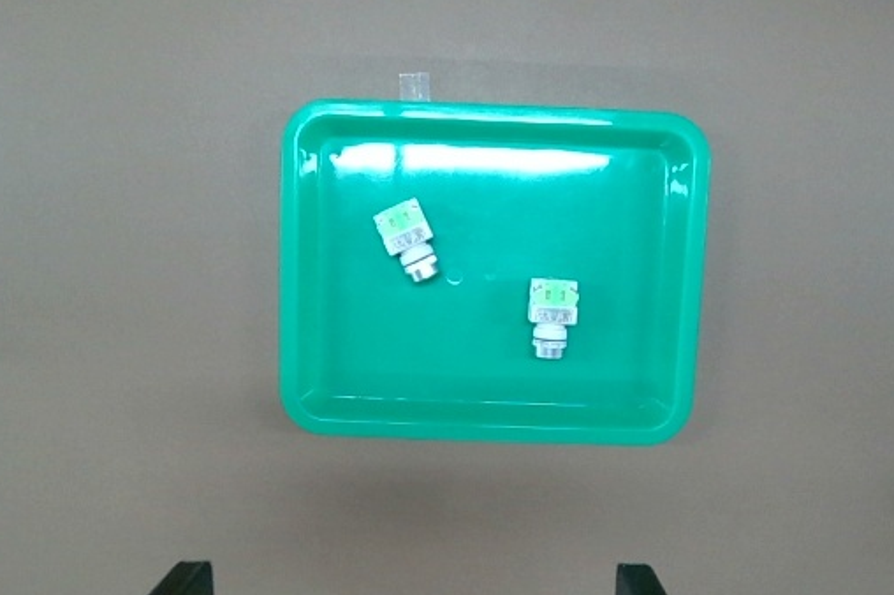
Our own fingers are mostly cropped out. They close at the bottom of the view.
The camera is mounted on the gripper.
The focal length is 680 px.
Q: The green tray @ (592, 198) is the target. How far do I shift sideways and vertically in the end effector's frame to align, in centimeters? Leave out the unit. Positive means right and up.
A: [11.8, 12.7]
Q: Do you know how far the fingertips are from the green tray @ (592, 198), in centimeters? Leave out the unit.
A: 44.0
